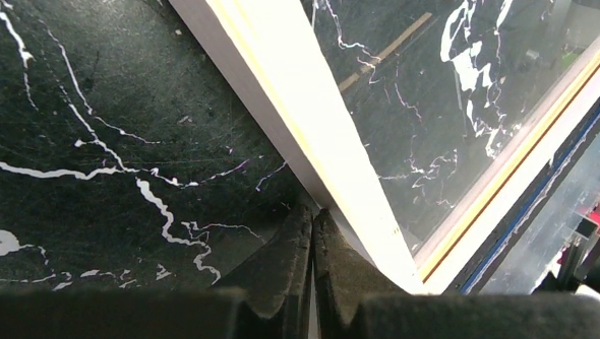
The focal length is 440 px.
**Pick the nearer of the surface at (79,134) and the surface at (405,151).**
The surface at (79,134)

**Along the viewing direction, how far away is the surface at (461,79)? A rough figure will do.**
0.18 metres

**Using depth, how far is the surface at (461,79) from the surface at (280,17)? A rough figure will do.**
0.11 metres

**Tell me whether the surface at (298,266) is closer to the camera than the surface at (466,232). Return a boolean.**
True

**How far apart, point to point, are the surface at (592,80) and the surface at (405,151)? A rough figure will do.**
0.19 metres

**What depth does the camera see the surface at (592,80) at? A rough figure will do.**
0.28 metres

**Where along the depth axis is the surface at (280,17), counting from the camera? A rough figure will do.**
0.09 metres

